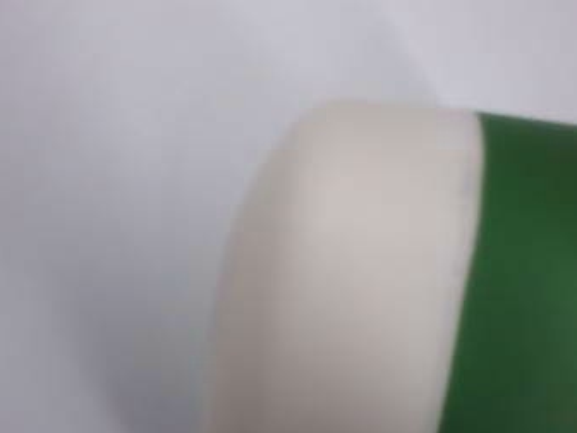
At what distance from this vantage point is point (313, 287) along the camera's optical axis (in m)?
0.108

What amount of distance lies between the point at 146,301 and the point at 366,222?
0.247ft

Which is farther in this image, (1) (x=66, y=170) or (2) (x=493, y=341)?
(1) (x=66, y=170)

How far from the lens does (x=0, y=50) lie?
16.7cm

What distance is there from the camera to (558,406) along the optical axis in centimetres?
10.0

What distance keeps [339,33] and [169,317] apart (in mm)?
72

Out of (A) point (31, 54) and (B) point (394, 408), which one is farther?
(A) point (31, 54)

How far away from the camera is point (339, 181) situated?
0.366 feet

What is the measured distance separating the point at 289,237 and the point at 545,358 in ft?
0.125

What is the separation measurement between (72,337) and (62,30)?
2.57 inches

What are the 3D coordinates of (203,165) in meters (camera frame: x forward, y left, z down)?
(0.170, 0.018, -0.011)

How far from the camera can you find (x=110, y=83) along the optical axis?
0.554 feet

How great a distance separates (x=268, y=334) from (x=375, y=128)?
35 mm

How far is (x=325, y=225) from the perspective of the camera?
10.9cm

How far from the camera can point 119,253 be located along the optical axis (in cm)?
16.8

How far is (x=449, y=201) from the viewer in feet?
0.355

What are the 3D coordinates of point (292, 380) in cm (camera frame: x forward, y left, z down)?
(10.7, -0.1, 2.3)

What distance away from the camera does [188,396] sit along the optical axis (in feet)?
0.553

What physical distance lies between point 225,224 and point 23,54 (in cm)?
5.5

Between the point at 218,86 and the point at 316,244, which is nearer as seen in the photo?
the point at 316,244

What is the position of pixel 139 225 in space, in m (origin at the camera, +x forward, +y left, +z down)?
(0.169, 0.032, 0.002)
